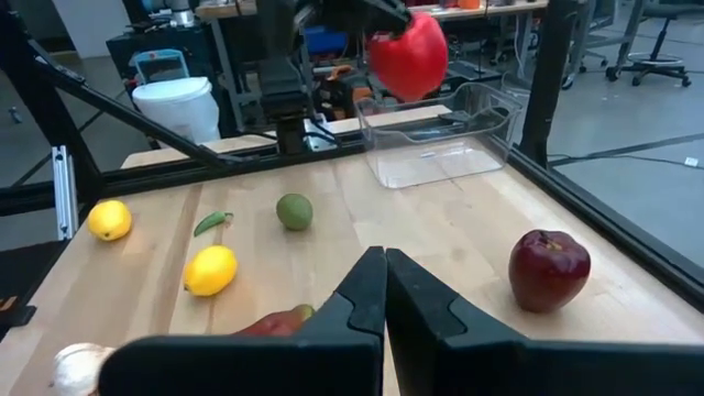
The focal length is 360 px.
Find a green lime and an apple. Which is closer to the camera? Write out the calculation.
Green lime: pixel (294, 208), depth ≈ 49.9 cm
Apple: pixel (551, 262), depth ≈ 32.9 cm
Compare the depths: 32.9 < 49.9
Answer: apple
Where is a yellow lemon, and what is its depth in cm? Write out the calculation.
Pixel: (211, 268)
Edges: (195, 256), (225, 286)
Span in pixels = sqrt((225 - 195)^2 + (286 - 256)^2) = 42 px
Actual span ≈ 4.8 cm
Depth = focal length * actual span / span in pixels = 360 * 4.8 / 42 = 41.1 cm
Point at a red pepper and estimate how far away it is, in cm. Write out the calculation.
Pixel: (407, 58)
Edges: (378, 77), (445, 41)
Span in pixels = sqrt((445 - 378)^2 + (77 - 41)^2) = 76 px
Actual span ≈ 7.4 cm
Depth = focal length * actual span / span in pixels = 360 * 7.4 / 76 = 35.1 cm
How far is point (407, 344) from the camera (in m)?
0.079
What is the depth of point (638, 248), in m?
0.415
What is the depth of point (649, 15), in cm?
330.2
